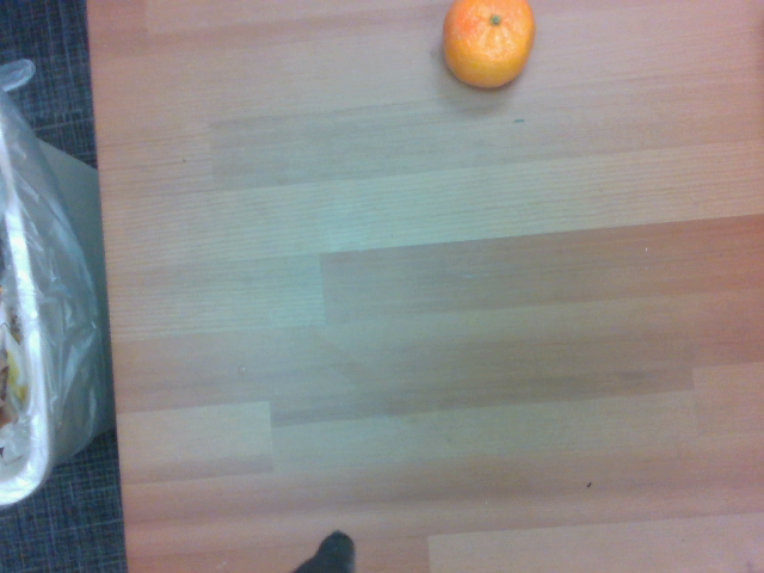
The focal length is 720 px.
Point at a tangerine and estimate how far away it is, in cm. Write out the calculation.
Pixel: (487, 42)
Endpoints: (444, 44), (533, 44)
Size in the image = 533 − 444 = 89 px
Actual size ≈ 4.8 cm
Distance from the camera = focal length × actual size ÷ size in the image = 720 × 4.8 ÷ 89 = 38.8 cm
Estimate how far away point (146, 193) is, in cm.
42.2
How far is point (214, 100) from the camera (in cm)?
42.4
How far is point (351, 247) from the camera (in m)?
0.416
